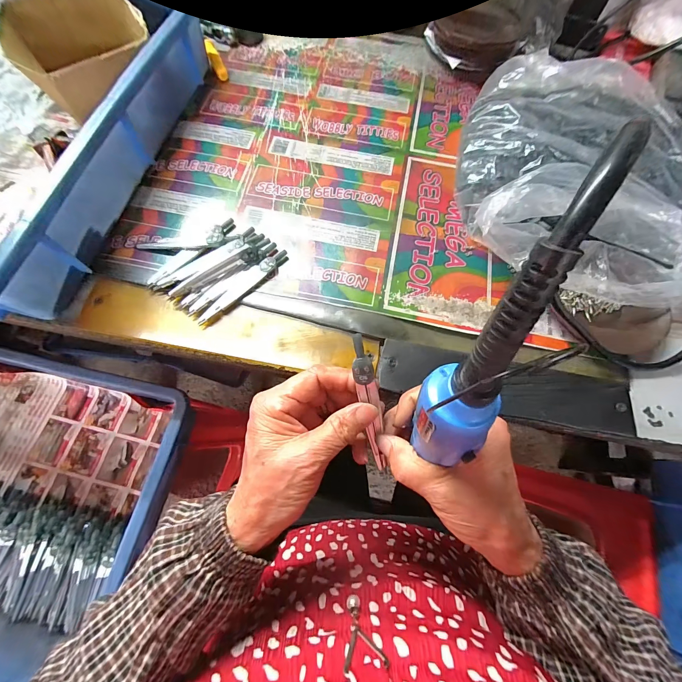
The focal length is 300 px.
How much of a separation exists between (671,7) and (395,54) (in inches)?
14.41

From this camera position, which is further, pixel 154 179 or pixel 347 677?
pixel 154 179

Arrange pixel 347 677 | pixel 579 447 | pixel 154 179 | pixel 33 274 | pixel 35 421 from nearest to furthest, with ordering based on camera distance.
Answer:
pixel 347 677 < pixel 33 274 < pixel 154 179 < pixel 35 421 < pixel 579 447

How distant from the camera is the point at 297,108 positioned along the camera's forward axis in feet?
1.305

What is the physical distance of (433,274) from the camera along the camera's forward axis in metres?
0.320

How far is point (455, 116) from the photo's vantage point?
405 mm

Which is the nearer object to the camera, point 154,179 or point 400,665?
point 400,665

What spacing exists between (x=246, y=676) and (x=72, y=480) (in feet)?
1.162

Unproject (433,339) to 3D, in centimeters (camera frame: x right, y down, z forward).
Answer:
(9.1, -0.1, 29.5)

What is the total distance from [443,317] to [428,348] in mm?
35

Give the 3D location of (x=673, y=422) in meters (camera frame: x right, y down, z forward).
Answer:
(0.309, 0.076, 0.279)

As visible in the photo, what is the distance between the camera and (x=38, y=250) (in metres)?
0.240

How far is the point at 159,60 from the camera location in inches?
12.37

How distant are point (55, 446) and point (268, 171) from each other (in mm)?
451

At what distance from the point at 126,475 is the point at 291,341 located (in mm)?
311

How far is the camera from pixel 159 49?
0.312 meters

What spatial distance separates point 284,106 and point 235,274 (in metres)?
0.264

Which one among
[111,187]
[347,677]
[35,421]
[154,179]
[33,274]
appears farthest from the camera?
[35,421]

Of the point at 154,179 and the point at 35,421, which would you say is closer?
the point at 154,179

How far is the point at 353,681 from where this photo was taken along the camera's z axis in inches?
6.79

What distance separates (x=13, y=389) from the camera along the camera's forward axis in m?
0.422

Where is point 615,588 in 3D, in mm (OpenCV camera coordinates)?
(190, 171, 208)

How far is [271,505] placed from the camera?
0.590ft
